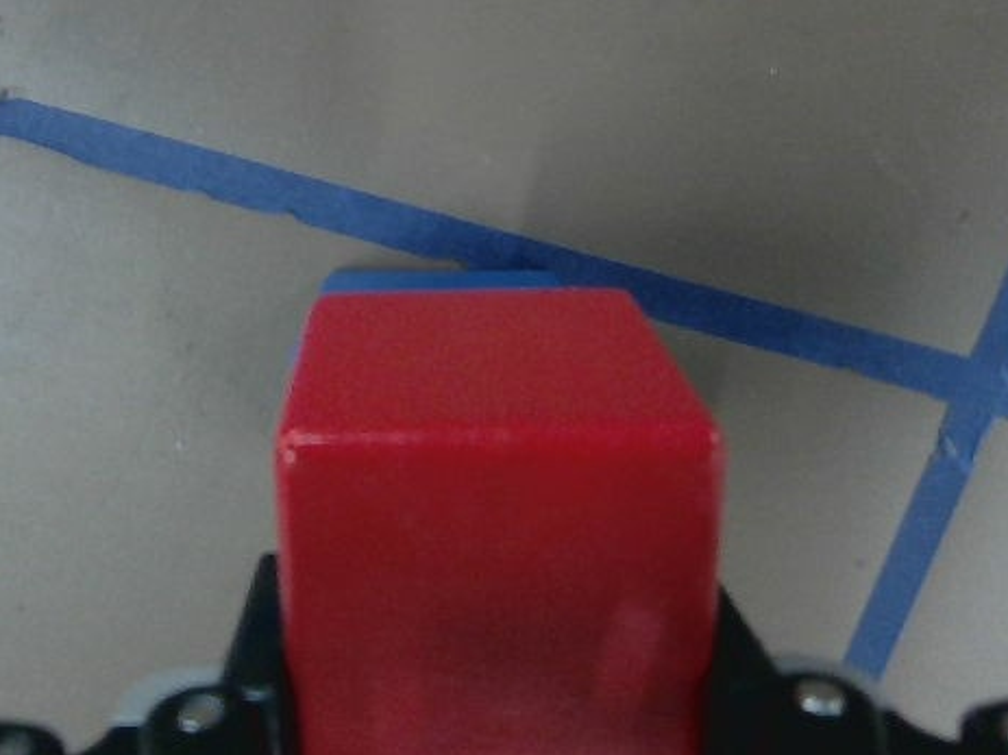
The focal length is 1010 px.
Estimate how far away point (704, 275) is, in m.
0.21
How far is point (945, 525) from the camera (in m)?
0.22
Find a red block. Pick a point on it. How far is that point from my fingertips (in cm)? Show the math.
Where the fingertips would meet: at (477, 605), depth: about 16.0 cm
Red block: at (501, 458), depth: about 12.0 cm
Ahead = object depth - fingertip depth = 12.0 - 16.0 = -4.0 cm
Right of the fingertips: about 0.0 cm
Down from the fingertips: about -3.2 cm
Straight-line distance = sqrt(ahead^2 + right^2 + down^2) = sqrt((-4.0)^2 + 0.0^2 + (-3.2)^2) = 5.1 cm
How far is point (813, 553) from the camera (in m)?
0.22
